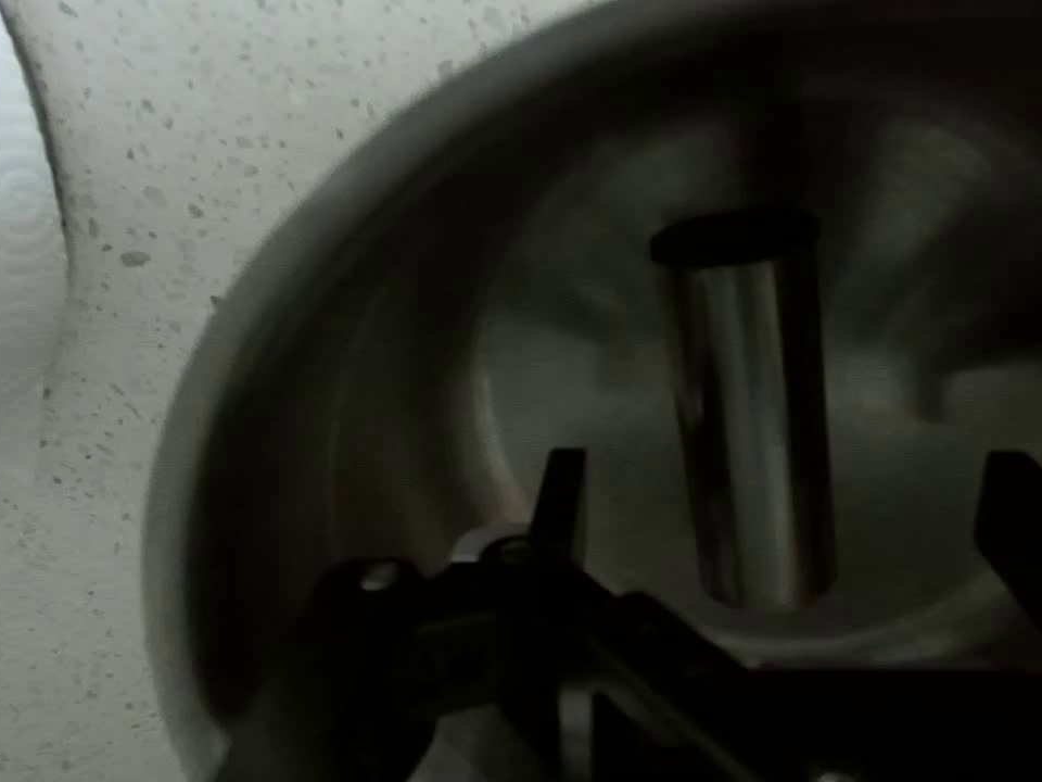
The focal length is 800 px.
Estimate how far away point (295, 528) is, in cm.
12.3
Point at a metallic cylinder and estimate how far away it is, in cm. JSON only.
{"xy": [760, 434], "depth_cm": 16.0}
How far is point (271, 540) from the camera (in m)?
0.114
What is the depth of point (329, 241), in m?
0.075
